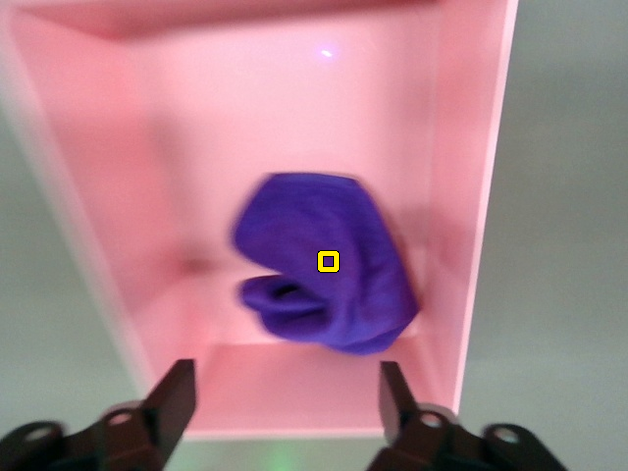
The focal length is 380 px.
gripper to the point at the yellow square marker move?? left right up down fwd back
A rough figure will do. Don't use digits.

Right twenty-one millimetres; up twenty-five millimetres; forward one hundred thirty-six millimetres.

